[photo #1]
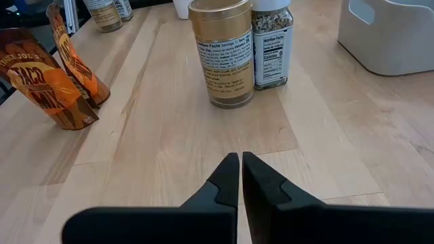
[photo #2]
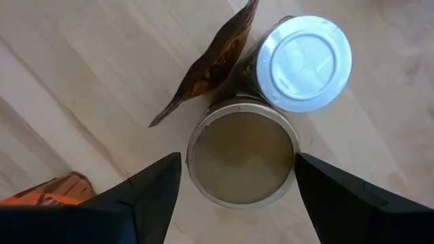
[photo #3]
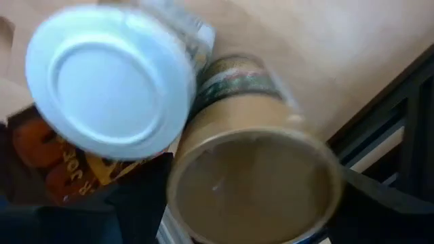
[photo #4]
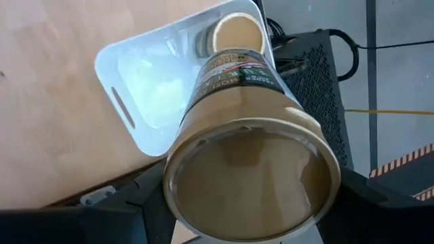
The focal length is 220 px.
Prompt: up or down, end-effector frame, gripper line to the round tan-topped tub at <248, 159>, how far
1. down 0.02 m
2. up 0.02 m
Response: 2. up 0.02 m

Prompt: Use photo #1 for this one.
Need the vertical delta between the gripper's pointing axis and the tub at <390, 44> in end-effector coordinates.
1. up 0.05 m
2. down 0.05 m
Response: 1. up 0.05 m

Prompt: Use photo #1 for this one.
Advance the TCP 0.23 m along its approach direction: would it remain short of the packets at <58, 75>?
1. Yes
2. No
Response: 2. No

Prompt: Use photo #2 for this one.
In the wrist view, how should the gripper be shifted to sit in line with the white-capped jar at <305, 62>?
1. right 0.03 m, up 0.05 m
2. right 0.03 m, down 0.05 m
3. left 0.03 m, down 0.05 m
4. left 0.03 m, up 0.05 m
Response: 1. right 0.03 m, up 0.05 m

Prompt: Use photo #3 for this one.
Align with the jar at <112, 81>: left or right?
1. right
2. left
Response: 2. left

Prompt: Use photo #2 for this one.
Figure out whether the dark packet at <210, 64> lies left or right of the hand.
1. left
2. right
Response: 1. left

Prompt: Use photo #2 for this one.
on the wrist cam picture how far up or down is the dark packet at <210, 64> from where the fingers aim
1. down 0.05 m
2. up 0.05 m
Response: 2. up 0.05 m

